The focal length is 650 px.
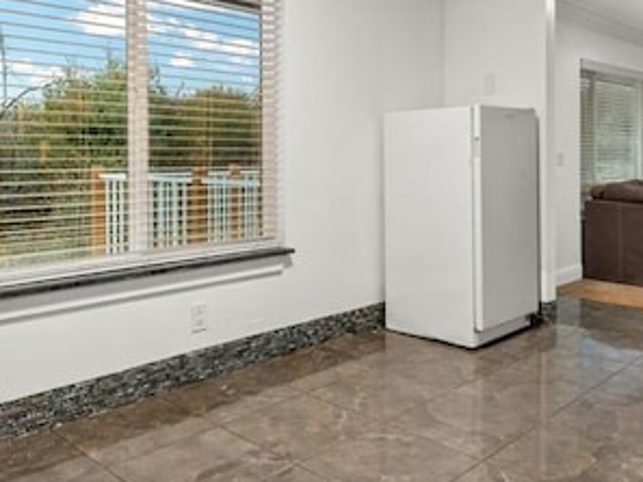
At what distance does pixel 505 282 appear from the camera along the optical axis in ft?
12.3

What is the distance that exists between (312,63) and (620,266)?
127 inches

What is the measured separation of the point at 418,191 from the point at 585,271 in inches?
96.8

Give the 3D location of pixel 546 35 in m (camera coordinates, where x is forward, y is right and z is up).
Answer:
(3.92, 1.43, 1.31)

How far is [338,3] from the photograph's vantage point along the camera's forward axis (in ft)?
11.9

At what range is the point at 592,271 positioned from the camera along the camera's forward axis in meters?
5.43

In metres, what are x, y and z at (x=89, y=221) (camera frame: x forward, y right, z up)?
(2.84, -0.98, 0.10)

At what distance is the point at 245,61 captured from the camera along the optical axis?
3.30m

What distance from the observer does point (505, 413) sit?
2.77 meters

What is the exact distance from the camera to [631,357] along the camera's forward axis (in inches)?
135

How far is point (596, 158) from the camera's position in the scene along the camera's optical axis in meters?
5.84

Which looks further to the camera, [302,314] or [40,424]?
[302,314]

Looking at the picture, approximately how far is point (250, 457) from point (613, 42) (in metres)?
5.19

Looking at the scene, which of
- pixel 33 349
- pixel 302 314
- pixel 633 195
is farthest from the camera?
pixel 633 195

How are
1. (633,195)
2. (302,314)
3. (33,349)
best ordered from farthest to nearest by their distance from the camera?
(633,195) → (302,314) → (33,349)

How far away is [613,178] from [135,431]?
5135 millimetres

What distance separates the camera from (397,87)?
13.3 ft

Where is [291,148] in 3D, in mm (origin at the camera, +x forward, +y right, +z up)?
(3484, -158, 512)

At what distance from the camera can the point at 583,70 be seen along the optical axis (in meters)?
5.55

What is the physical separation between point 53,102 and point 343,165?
1.66 m

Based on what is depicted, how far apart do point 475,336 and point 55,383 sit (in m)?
2.10

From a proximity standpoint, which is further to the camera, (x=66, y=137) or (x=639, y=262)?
(x=639, y=262)

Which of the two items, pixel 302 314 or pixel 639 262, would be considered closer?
pixel 302 314
